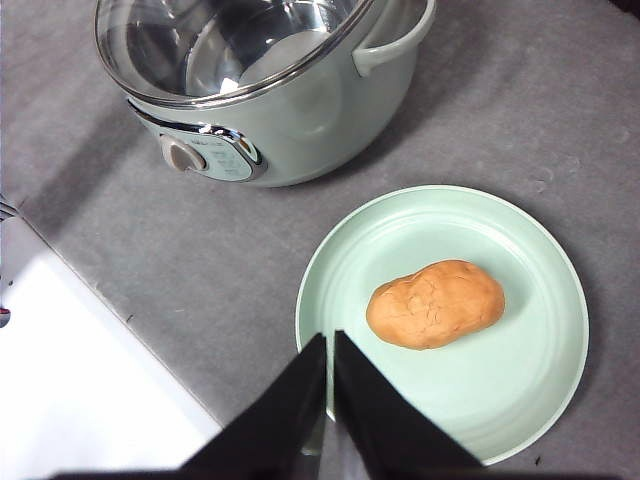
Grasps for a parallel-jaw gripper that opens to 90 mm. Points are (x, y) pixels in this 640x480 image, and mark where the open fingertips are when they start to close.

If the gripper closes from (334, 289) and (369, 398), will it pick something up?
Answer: No

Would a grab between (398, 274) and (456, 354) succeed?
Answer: Yes

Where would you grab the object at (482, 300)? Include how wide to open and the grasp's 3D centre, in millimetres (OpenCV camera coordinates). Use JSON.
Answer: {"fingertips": [[416, 264], [454, 362]], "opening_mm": 74, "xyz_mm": [75, 51, 320]}

